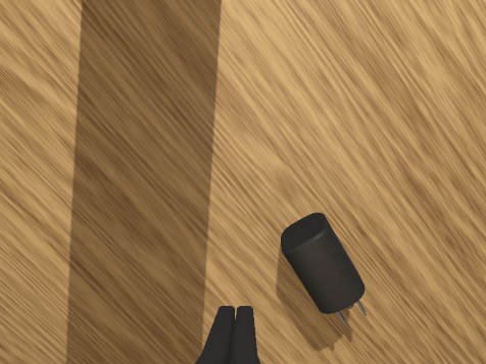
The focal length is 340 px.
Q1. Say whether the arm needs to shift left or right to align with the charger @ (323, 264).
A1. right

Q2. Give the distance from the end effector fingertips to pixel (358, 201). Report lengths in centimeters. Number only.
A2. 11.7

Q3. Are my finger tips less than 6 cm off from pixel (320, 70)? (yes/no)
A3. No

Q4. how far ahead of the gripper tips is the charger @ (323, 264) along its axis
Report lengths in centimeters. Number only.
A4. 5.7

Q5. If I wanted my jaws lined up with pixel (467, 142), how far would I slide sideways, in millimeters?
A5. right: 124

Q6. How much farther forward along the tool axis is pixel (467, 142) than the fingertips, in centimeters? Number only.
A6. 9.2

